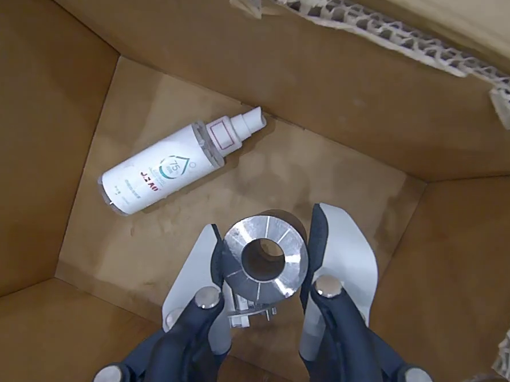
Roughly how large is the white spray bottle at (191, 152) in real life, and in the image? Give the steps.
Actual size ≈ 13.7 cm
Endpoints: (105, 200), (262, 114)
Size in the image = √((262 - 105)² + (200 - 114)²) = 179 px
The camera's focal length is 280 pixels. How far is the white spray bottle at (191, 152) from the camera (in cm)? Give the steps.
Distance from the camera = focal length · actual size / size in the image = 280 · 13.7 / 179 = 21.4 cm
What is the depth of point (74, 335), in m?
0.208
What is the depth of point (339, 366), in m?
0.068
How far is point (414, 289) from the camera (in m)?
0.185
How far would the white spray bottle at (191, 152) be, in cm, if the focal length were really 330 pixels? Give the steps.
Distance from the camera = focal length · actual size / size in the image = 330 · 13.7 / 179 = 25.3 cm
